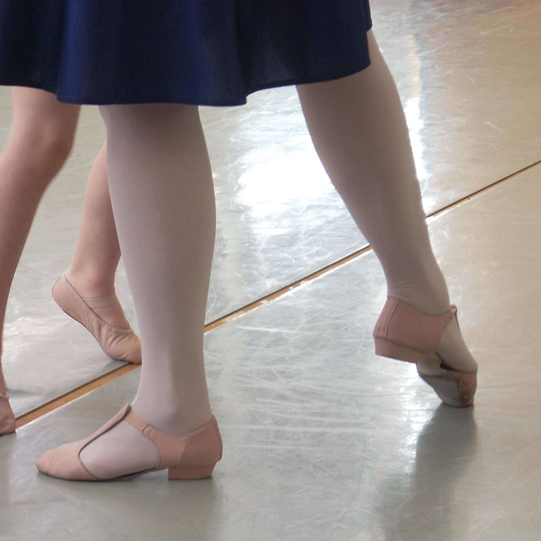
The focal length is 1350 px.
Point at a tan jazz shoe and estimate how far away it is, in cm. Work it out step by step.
Position in the image: (168, 450)
Edges: (37, 460), (222, 446)
Span in the image = √((222 − 37)² + (460 − 446)²) = 186 px
True span ≈ 24.0 cm
Depth = focal length × true span / span in the image = 1350 × 24.0 / 186 = 174.2 cm
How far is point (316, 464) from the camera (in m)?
1.793
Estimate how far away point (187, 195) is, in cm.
161.3
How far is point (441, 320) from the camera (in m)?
1.850
